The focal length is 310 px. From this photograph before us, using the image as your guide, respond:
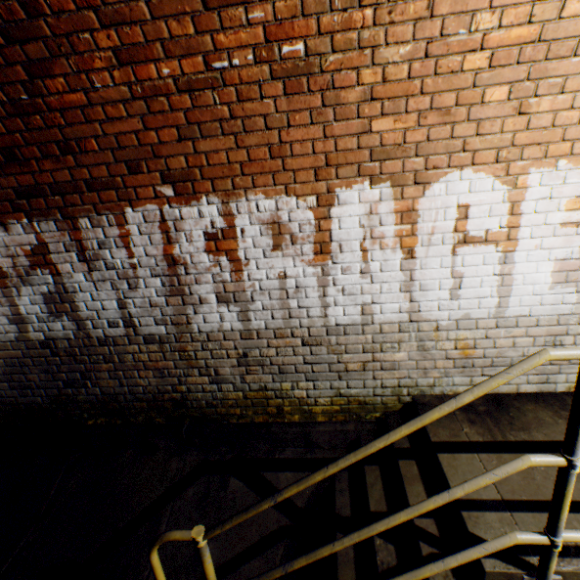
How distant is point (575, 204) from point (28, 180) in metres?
4.12

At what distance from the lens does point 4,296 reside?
2.99 metres

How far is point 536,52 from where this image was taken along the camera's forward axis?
1825mm

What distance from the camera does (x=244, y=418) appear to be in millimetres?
3154

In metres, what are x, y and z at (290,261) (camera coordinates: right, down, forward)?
(0.00, -0.23, 2.58)

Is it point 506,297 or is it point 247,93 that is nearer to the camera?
point 247,93

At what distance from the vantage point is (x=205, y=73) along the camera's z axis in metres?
2.01

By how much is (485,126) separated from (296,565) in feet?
9.37

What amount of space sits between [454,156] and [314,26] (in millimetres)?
1207

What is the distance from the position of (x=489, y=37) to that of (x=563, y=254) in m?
1.60

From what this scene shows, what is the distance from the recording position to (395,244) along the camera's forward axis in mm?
2434

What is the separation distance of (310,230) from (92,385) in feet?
8.94

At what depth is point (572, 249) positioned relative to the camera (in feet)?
7.58

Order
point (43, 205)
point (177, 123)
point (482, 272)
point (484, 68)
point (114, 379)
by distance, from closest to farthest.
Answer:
1. point (484, 68)
2. point (177, 123)
3. point (482, 272)
4. point (43, 205)
5. point (114, 379)

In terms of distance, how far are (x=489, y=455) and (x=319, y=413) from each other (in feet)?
4.66

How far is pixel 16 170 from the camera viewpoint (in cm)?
249

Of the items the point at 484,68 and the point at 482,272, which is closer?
the point at 484,68

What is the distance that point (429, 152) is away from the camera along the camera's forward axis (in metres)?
2.16

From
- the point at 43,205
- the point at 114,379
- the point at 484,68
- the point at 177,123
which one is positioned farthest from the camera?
the point at 114,379

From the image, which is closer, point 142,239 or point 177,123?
point 177,123

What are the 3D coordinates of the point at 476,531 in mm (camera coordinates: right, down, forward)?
(1040, 1344, 1703)

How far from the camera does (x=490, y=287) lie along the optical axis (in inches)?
97.2

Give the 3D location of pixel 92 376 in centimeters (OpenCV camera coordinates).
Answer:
(-199, 87, 319)
